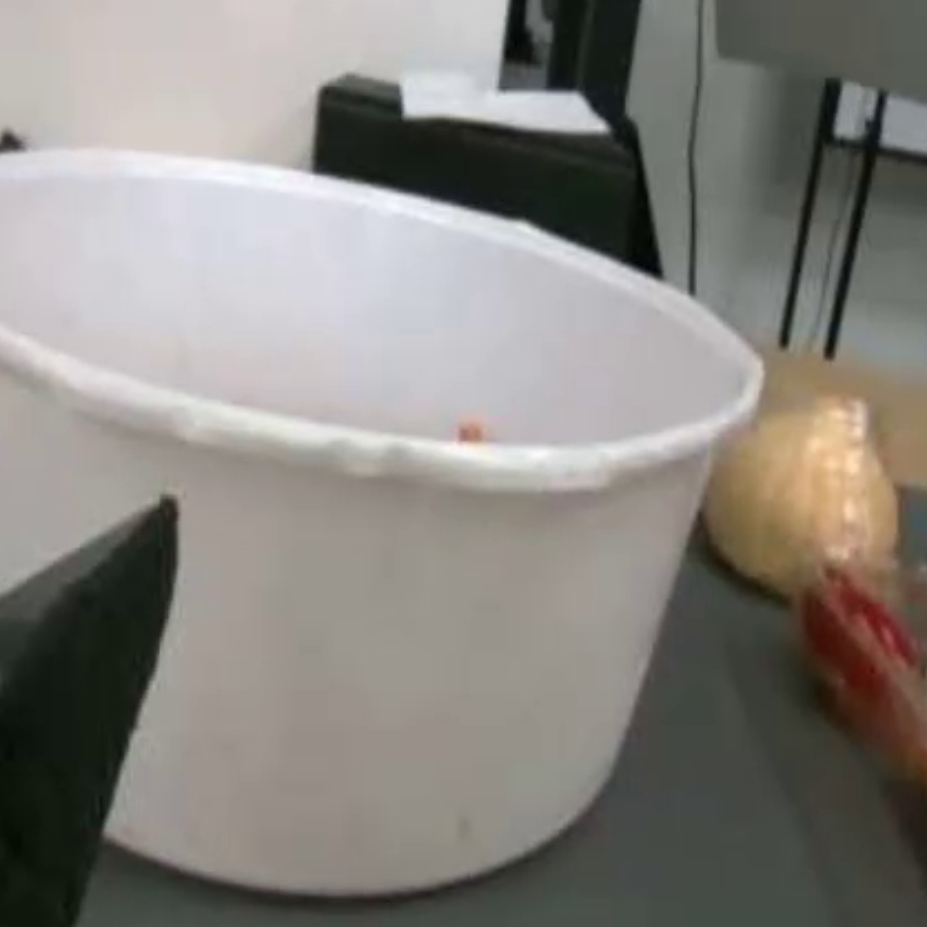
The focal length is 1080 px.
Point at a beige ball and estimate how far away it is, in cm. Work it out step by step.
Pixel: (797, 495)
Edge pixels: (709, 528), (886, 470)
Size in pixels = √((886 − 709)² + (528 − 470)²) = 186 px
Physical size ≈ 7.0 cm
Distance = focal length × physical size / size in pixels = 1080 × 7.0 / 186 = 40.6 cm
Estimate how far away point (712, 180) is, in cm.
289.9
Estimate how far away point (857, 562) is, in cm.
39.5
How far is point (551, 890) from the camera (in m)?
0.260
